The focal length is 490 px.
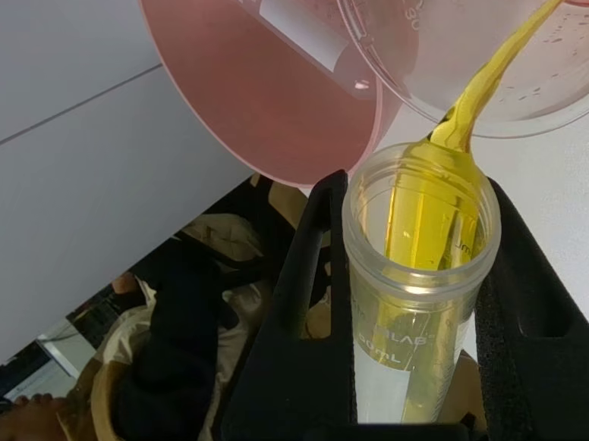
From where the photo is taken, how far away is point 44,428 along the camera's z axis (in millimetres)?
1020

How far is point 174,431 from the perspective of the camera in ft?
3.091

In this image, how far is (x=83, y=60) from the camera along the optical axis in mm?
368

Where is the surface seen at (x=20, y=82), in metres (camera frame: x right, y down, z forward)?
(-0.175, -0.090, 0.341)

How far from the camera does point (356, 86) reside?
224mm

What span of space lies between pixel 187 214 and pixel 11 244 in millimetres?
327

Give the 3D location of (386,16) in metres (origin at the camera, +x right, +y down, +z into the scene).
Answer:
(0.035, -0.077, 0.179)

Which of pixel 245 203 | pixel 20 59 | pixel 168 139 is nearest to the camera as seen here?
pixel 20 59

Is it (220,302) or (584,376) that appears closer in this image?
(584,376)

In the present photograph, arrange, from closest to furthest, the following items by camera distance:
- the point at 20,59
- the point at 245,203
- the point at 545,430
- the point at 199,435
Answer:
the point at 545,430
the point at 20,59
the point at 199,435
the point at 245,203

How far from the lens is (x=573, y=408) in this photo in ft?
0.204

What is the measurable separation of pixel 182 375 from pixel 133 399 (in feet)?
0.336

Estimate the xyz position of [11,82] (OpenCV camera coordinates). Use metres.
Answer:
(-0.178, -0.089, 0.336)

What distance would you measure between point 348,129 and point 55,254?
1.348ft

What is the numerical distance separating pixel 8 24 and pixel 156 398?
2.587 feet

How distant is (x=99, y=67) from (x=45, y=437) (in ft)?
2.880

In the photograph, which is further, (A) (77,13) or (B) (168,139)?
(B) (168,139)

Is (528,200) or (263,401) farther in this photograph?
(528,200)

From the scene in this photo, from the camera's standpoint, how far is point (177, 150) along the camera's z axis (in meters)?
0.592

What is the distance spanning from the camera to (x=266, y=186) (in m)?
1.184

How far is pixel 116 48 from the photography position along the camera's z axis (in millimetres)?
383

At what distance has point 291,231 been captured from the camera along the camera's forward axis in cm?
116.2

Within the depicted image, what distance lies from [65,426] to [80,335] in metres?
1.786
